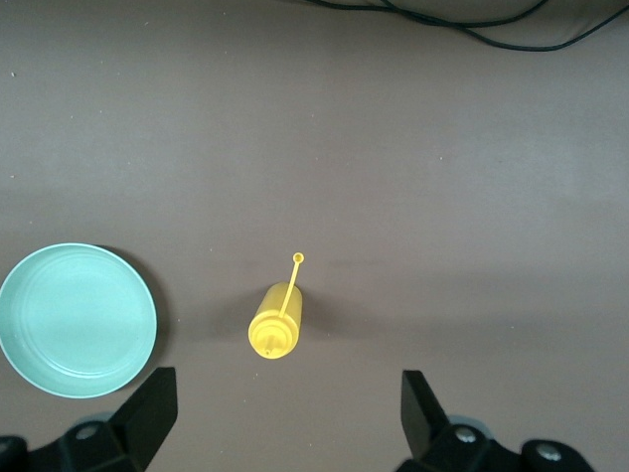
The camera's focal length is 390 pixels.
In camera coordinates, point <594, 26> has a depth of 0.479m.
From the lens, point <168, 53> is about 0.477m away.
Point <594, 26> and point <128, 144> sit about 0.606m from each other.
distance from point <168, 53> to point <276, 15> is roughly 0.142m
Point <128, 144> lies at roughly 0.485m from the camera.
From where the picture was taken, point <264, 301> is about 0.428m away.
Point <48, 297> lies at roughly 0.493m from the camera.
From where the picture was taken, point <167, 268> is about 0.498m away.
